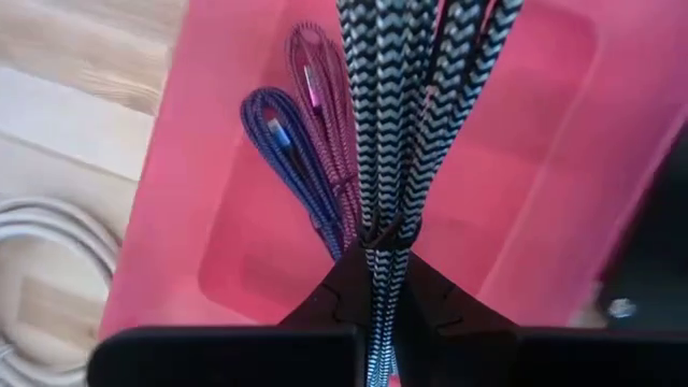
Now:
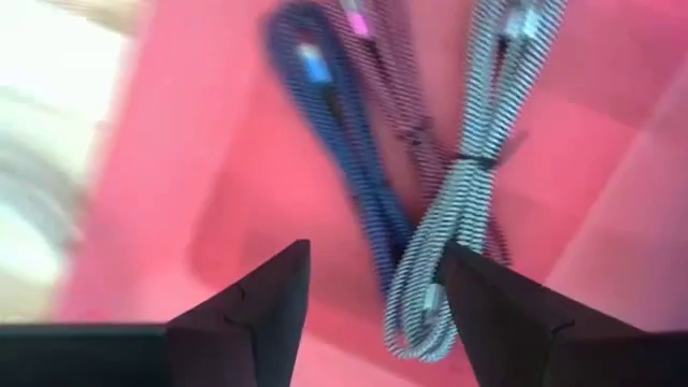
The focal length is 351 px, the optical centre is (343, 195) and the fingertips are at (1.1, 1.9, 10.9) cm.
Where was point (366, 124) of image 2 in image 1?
[319, 174]
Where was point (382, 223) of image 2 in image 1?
[338, 247]
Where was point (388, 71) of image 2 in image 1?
[328, 132]
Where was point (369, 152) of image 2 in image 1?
[323, 194]
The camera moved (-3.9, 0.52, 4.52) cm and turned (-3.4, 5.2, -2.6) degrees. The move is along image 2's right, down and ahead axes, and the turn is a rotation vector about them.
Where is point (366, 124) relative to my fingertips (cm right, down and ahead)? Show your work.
Same point in image 1: (319, 174)
Lens distortion: small
Corrected for the turn = (319, 174) rotated by (3.4, -5.2, 2.6) degrees = (288, 151)
Disparity in x = 288 - 366 = -78 px
Pixels from centre = 288 - 343 = -55 px
Depth = (focal length × move right - pixels from centre × move ahead) / disparity = (351 × (-3.9) - (-55) × 4.52) / (-78) = (-1368.9 - (-248.6)) / (-78) = -1120.3 / (-78) = 14.4 cm
Right of the camera = (x - centre x) × depth / focal length = (366 - 343) × 14.4 / 351 = 0.9 cm
Down from the camera = (y - centre y) × depth / focal length = (124 - 195) × 14.4 / 351 = -2.9 cm
From the fingertips = (right, down, depth) - fingertips = (0.9, -2.9, 14.4) - (1.1, 1.9, 10.9) = (-0.2, -4.8, 3.5) cm
Between the fingers? no
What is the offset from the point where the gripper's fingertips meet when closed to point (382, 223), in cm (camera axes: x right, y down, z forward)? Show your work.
Same point in image 1: (338, 247)
Lens distortion: small
Corrected for the turn = (338, 247) rotated by (3.4, -5.2, 2.6) degrees = (304, 225)
Disparity in x = 304 - 382 = -78 px
Pixels from centre = 304 - 343 = -39 px
Depth = (focal length × move right - pixels from centre × move ahead) / disparity = (351 × (-3.9) - (-39) × 4.52) / (-78) = (-1368.9 - (-176.28)) / (-78) = -1192.62 / (-78) = 15.3 cm
Right of the camera = (x - centre x) × depth / focal length = (382 - 343) × 15.3 / 351 = 1.7 cm
Down from the camera = (y - centre y) × depth / focal length = (223 - 195) × 15.3 / 351 = 1.2 cm
From the fingertips = (right, down, depth) - fingertips = (1.7, 1.2, 15.3) - (1.1, 1.9, 10.9) = (0.6, -0.7, 4.4) cm
Between the fingers? no
